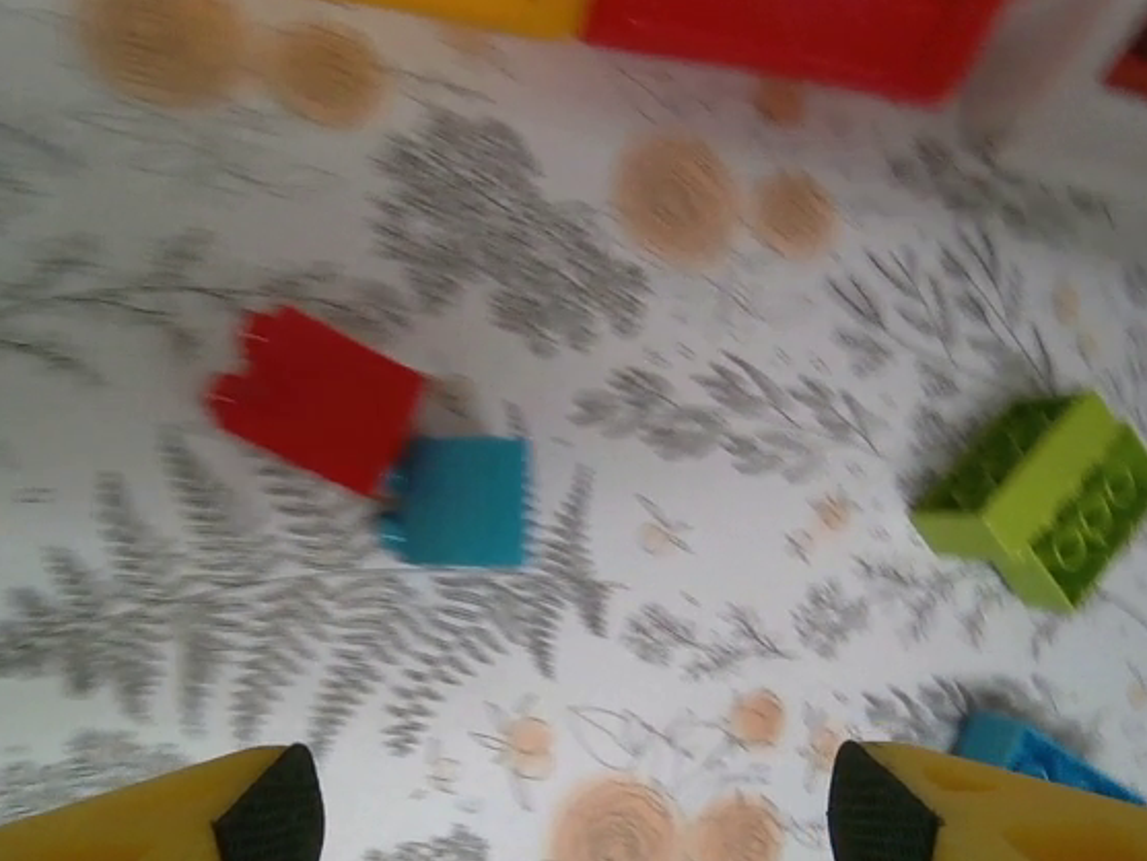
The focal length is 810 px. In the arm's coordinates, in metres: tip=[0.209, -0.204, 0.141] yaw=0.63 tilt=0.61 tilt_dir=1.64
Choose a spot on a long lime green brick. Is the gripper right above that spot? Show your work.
Long lime green brick: pixel (1059, 480)
Where the gripper would land: (405, 642)
Offset right in the image ~ 0.199 m
Offset up in the image ~ 0.043 m
Image right, in the arm's axes = (cos(yaw), sin(yaw)) = (cos(0.63), sin(0.63)) = (0.808, 0.589)
Image up, in the arm's axes = (-sin(yaw), cos(yaw)) = (-0.589, 0.808)
Move = offset right * image right + offset up * image up = 0.199 * (0.808, 0.589) + 0.043 * (-0.589, 0.808) = (0.135, 0.152) m
New position = tip + move = (0.209, -0.204) + (0.135, 0.152) = (0.344, -0.052) m
Length of the move = sqrt(0.135**2 + 0.152**2) = 0.203 m
Lined up (within 0.02 m)? 0.203 >= 0.02, so no
